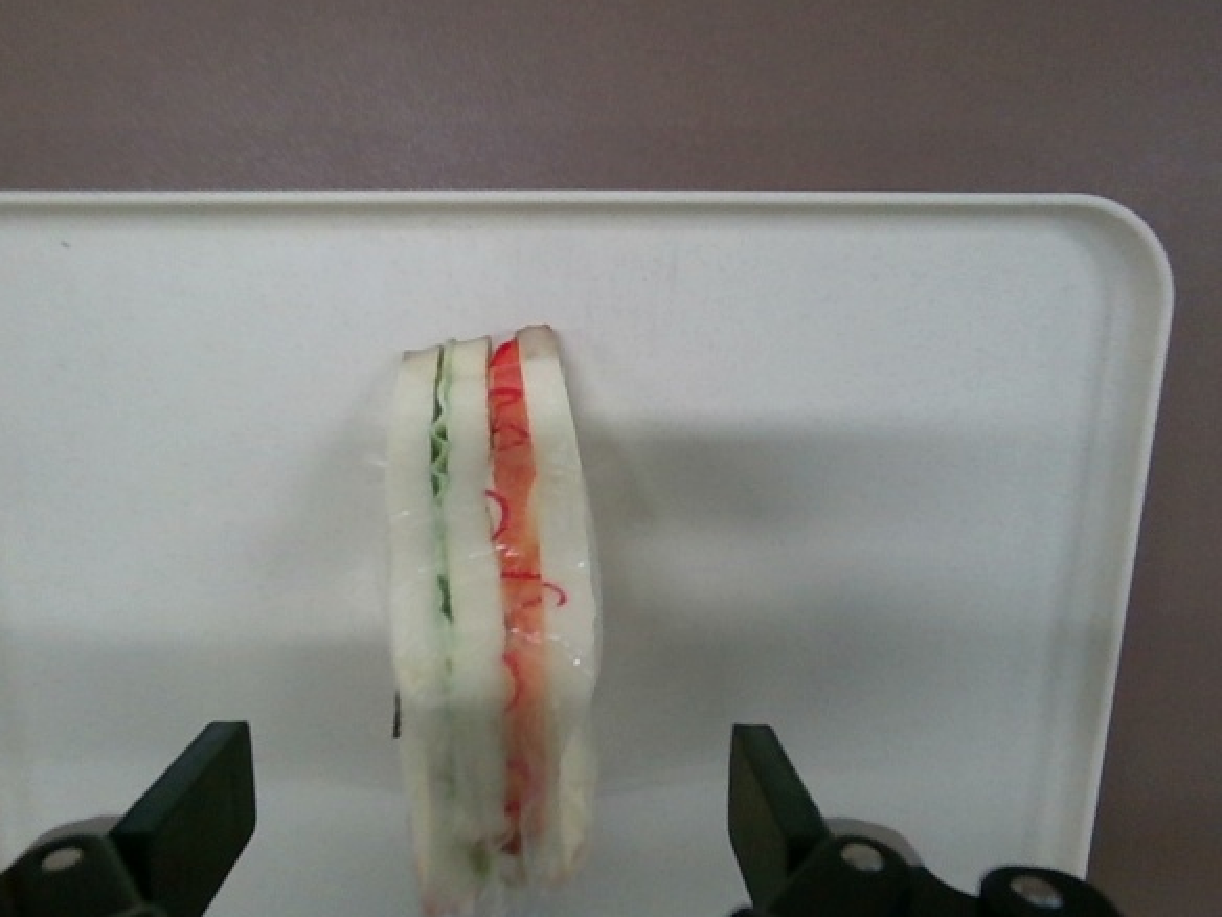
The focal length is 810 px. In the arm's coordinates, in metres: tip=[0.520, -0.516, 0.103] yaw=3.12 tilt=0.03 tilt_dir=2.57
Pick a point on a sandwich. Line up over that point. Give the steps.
Sandwich: at (496, 614)
Going straight down, the gripper lands at: (500, 703)
Gap right in the image ≈ -0.001 m
Gap up in the image ≈ 0.017 m
Image right, in the arm's axes = (cos(yaw), sin(yaw)) = (cos(3.12), sin(3.12)) = (-1.000, 0.022)
Image up, in the arm's axes = (-sin(yaw), cos(yaw)) = (-0.022, -1.000)
Move = gap right × image right + gap up × image up = -0.001 × (-1.000, 0.022) + 0.017 × (-0.022, -1.000) = (0.001, -0.017) m
New position = tip + move = (0.520, -0.516) + (0.001, -0.017) = (0.521, -0.533) m
Distance to move = √(0.001² + (-0.017)²) = 0.017 m
Lined up to begin with (within 0.02 m)? 0.017 < 0.02, so yes
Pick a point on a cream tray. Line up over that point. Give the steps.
Cream tray: at (888, 488)
Going straight down, the gripper lands at: (500, 703)
Gap right in the image ≈ 0.119 m
Gap up in the image ≈ 0.030 m
Image right, in the arm's axes = (cos(yaw), sin(yaw)) = (cos(3.12), sin(3.12)) = (-1.000, 0.022)
Image up, in the arm's axes = (-sin(yaw), cos(yaw)) = (-0.022, -1.000)
Move = gap right × image right + gap up × image up = 0.119 × (-1.000, 0.022) + 0.030 × (-0.022, -1.000) = (-0.120, -0.027) m
New position = tip + move = (0.520, -0.516) + (-0.120, -0.027) = (0.400, -0.543) m
Distance to move = √((-0.120)² + (-0.027)²) = 0.123 m
Lined up to begin with (within 0.02 m)? 0.123 ≥ 0.02, so no
